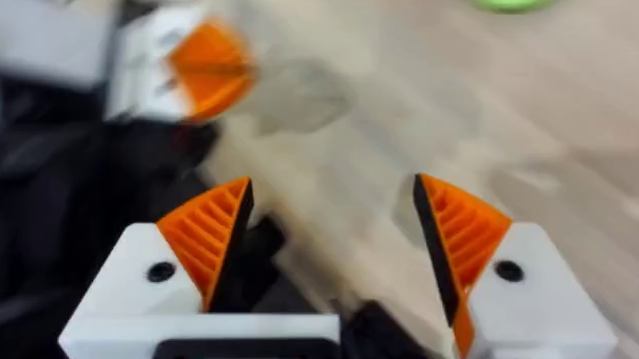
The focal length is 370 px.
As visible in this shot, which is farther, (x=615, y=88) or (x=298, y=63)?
(x=298, y=63)

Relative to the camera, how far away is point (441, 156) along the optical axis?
1.271 feet

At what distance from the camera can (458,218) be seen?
0.502 feet

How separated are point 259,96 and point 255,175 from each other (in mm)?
108

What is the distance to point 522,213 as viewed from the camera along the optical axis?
1.158 feet

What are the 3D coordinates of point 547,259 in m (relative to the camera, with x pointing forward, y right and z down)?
(0.124, 0.077, 0.027)

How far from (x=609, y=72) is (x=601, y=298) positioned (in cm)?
19.9

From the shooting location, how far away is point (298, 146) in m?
0.474

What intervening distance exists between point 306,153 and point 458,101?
0.621ft

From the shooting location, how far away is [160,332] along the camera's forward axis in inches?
3.84

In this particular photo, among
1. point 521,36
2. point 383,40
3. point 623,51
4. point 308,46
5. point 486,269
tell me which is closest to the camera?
point 486,269

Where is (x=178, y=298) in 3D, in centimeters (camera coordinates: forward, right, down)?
(10.8, -4.1, 3.5)

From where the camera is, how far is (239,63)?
289 millimetres

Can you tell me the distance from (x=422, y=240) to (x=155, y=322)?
34.1 centimetres

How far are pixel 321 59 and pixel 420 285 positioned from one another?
0.949 feet

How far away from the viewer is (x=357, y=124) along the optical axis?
43.3 centimetres

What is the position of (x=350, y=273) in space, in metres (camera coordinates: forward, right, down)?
(0.445, 0.037, 0.113)

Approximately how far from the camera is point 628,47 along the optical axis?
30.8cm

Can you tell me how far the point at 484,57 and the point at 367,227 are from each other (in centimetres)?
21.8

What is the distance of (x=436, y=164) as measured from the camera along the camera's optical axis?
1.282 feet

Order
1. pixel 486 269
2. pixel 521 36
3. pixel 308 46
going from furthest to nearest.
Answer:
pixel 308 46 → pixel 521 36 → pixel 486 269

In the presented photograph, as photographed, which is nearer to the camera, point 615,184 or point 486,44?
point 615,184
